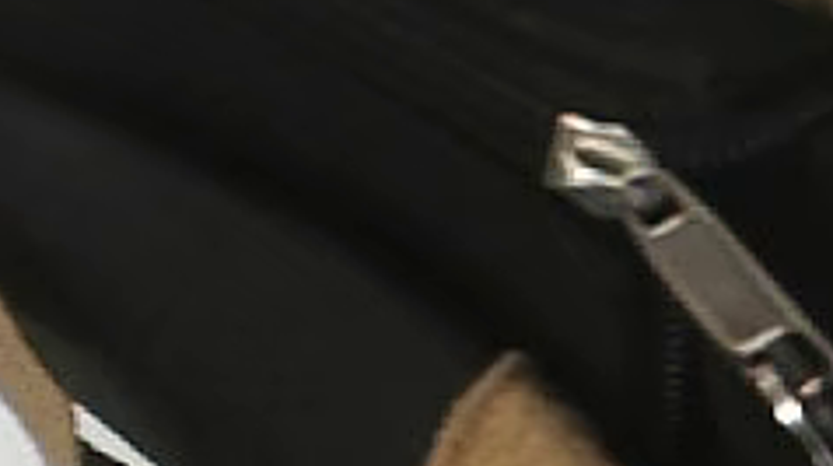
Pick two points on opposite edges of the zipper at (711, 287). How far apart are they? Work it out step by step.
True size ~ 3.7 cm
Edges: (559, 119), (830, 417)
Size in pixels = sqrt((830 - 559)**2 + (417 - 119)**2) = 403 px
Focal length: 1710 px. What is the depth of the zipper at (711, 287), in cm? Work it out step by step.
Distance from the camera = focal length * true size / size in pixels = 1710 * 3.7 / 403 = 15.7 cm
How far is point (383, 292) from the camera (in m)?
0.165
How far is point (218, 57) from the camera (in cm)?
17.0
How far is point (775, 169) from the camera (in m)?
0.154
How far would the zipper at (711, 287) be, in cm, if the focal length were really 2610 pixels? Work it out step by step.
Distance from the camera = focal length * true size / size in pixels = 2610 * 3.7 / 403 = 24.0 cm
